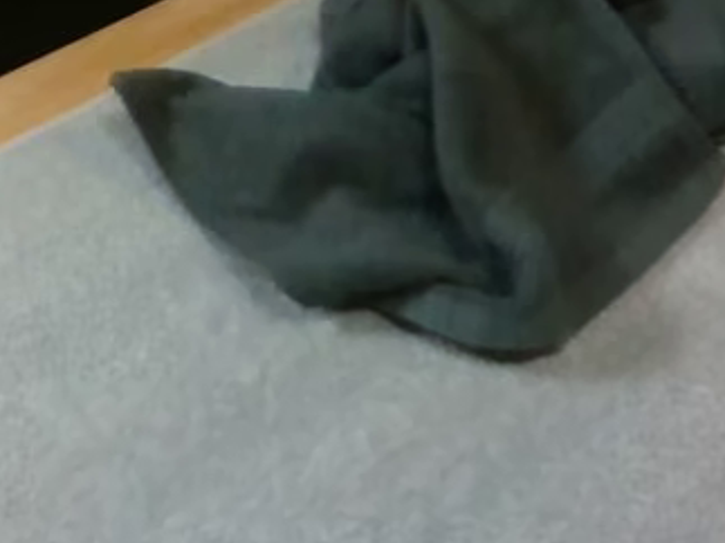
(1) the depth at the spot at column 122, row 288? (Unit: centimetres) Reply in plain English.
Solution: The depth is 57.7 centimetres.
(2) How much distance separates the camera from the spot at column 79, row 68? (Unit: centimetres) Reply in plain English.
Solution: Roughly 68.4 centimetres.
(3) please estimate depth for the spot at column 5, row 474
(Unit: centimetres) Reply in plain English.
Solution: The camera is 51.0 centimetres from the spot at column 5, row 474.
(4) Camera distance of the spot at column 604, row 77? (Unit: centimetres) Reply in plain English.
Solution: 62.4 centimetres from the camera.
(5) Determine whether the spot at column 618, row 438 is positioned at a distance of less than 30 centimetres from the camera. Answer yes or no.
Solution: no
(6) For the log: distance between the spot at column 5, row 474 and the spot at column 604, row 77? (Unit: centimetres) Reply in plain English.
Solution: Estimated: 31.4 centimetres.
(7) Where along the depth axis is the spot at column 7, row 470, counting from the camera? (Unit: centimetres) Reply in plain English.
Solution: Maybe 51.2 centimetres.
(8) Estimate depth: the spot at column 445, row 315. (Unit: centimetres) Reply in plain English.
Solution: Looks like 54.8 centimetres.
